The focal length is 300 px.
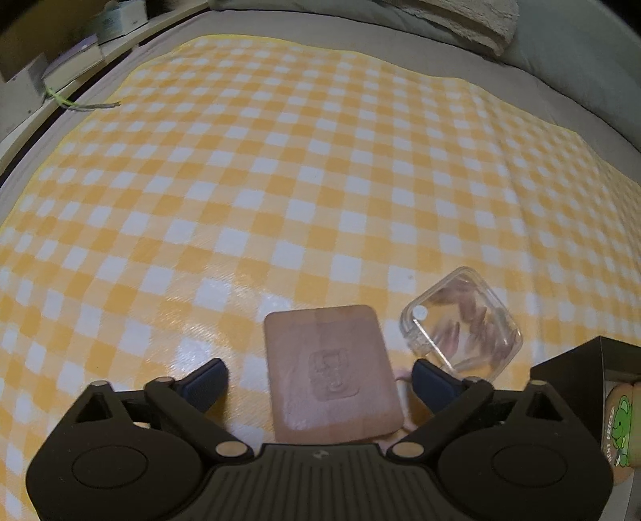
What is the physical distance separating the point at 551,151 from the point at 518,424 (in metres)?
0.443

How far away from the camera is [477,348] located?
0.176 meters

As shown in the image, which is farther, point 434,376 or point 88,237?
point 88,237

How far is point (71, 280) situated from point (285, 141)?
0.208 m

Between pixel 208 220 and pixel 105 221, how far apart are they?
0.085 meters

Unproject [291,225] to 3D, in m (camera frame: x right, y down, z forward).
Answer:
(-0.020, -0.048, 0.203)

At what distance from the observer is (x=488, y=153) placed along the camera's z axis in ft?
0.894

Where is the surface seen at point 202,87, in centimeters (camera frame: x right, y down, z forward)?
(-13.5, -23.8, 26.5)

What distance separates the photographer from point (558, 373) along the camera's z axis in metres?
0.141

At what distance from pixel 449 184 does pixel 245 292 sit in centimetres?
20.2

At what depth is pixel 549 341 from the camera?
180 millimetres

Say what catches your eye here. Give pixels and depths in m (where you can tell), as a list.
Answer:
- flat brown rounded square block (329, 373): 0.137 m
- clear plastic case (461, 325)

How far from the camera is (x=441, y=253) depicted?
209 mm

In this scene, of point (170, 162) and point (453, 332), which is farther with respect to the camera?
point (170, 162)

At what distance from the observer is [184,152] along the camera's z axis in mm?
218

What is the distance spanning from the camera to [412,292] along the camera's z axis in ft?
0.631

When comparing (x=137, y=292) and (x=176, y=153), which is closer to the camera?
(x=137, y=292)

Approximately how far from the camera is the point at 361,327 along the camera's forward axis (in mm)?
149
